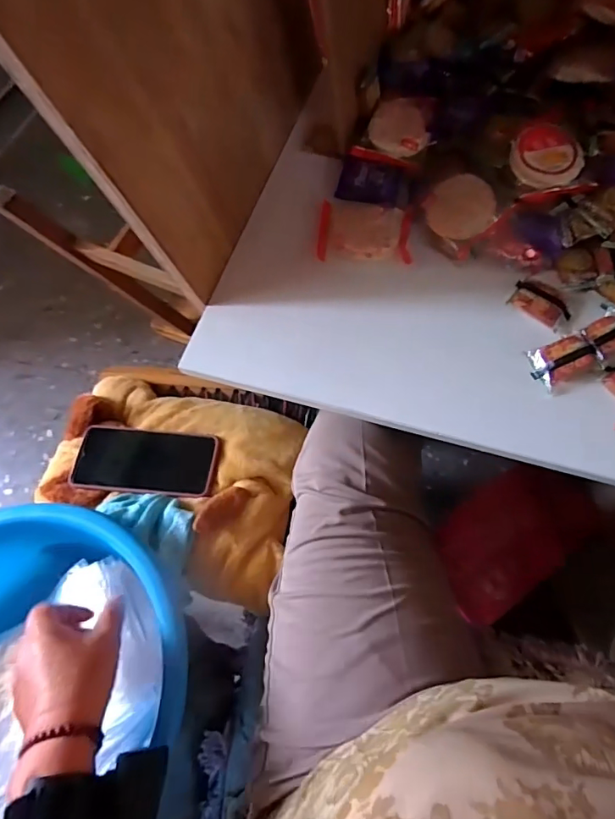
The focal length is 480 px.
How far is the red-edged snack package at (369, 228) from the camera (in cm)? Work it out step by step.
Endpoints: (317, 229), (410, 233)
True span ≈ 11.3 cm
Span in pixels = √((410 − 317)² + (233 − 229)²) = 93 px
Depth = focal length × true span / span in pixels = 480 × 11.3 / 93 = 58.3 cm
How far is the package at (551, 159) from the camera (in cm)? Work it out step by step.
Endpoints: (509, 155), (584, 155)
True span ≈ 8.5 cm
Span in pixels = 584 − 509 = 75 px
Depth = focal length × true span / span in pixels = 480 × 8.5 / 75 = 54.4 cm
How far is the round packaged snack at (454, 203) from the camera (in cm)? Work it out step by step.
Endpoints: (421, 207), (496, 207)
True span ≈ 8.8 cm
Span in pixels = 496 − 421 = 75 px
Depth = focal length × true span / span in pixels = 480 × 8.8 / 75 = 56.3 cm
